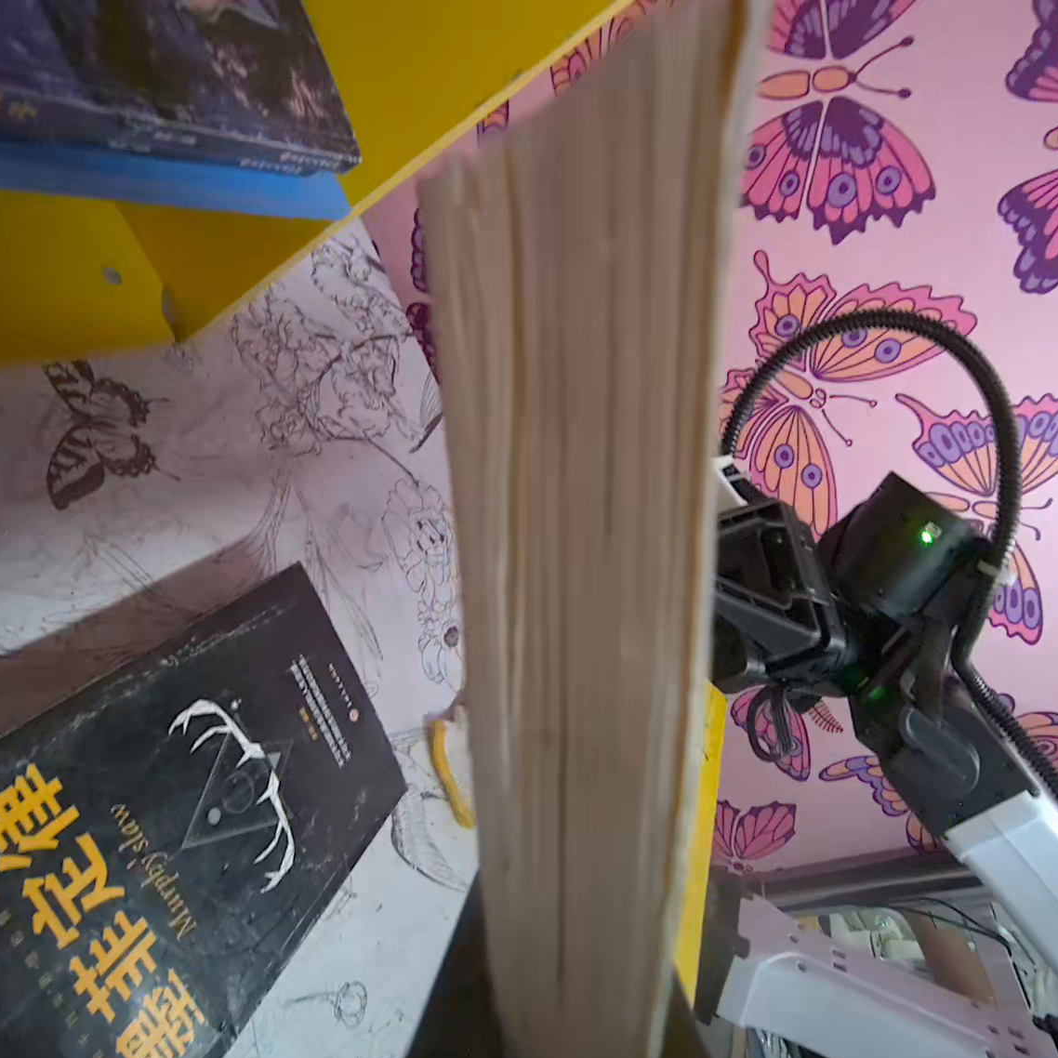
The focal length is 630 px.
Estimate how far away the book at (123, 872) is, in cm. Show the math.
Actual size: about 14.4 cm
Endpoints: (34, 719), (226, 1048)
Size in pixels = sqrt((226 - 34)^2 + (1048 - 719)^2) = 381 px
Distance from the camera = focal length * actual size / size in pixels = 630 * 14.4 / 381 = 23.8 cm
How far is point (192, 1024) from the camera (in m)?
0.243
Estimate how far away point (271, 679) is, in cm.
31.8
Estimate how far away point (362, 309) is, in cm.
56.6
